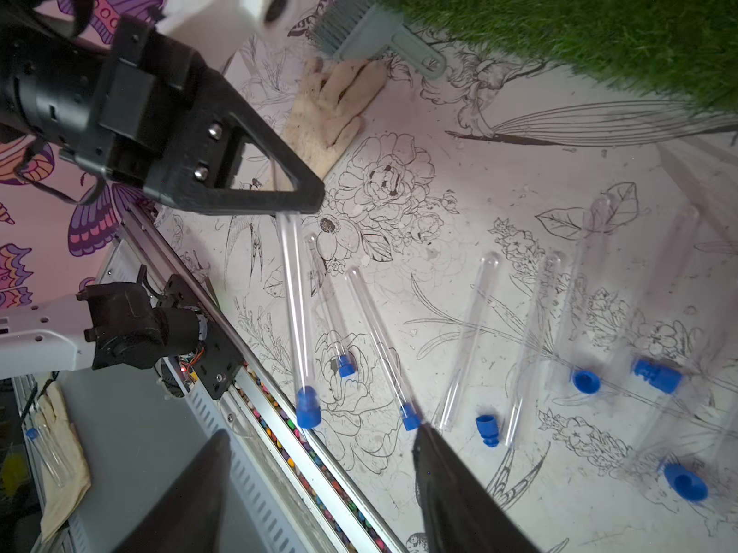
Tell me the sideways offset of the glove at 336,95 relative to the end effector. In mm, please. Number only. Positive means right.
11
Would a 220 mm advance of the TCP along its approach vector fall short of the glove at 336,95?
Yes.
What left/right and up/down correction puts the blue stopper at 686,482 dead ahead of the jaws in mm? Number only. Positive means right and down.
227, 110
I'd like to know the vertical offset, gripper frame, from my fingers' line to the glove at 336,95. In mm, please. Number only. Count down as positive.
-97
